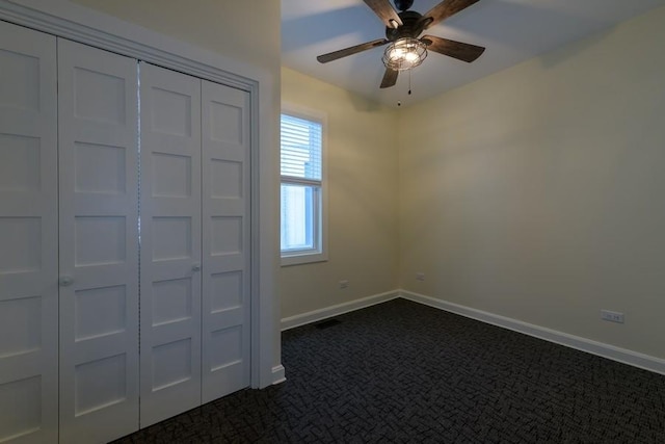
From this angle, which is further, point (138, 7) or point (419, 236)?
point (419, 236)

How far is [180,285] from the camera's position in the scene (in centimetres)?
177

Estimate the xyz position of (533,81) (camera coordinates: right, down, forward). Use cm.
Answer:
(202, -141, 288)

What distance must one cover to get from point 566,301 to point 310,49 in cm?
341

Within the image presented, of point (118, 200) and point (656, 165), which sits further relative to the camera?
point (656, 165)

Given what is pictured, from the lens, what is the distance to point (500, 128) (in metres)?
3.14

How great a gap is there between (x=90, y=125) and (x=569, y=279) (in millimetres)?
3817

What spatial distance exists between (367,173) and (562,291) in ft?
8.04

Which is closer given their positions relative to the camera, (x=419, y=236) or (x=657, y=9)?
(x=657, y=9)

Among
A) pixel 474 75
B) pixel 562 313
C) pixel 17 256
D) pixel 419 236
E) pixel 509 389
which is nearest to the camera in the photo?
pixel 17 256

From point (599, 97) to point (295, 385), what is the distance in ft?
11.4

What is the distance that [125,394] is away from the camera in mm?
1590

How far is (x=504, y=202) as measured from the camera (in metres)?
3.12

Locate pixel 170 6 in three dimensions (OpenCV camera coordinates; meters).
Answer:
(-0.93, -1.24, 1.65)

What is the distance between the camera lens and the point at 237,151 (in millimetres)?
1946

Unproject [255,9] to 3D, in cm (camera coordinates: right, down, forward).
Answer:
(-53, -144, 195)

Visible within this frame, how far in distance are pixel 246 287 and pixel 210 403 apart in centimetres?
75

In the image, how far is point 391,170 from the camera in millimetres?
4137

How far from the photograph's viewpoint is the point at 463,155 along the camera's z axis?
347 centimetres

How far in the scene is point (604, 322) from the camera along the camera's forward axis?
2490 millimetres

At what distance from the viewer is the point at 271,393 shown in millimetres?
1964

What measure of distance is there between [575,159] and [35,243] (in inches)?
154

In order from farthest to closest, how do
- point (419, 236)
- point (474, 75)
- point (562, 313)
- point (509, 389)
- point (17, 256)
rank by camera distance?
point (419, 236)
point (474, 75)
point (562, 313)
point (509, 389)
point (17, 256)
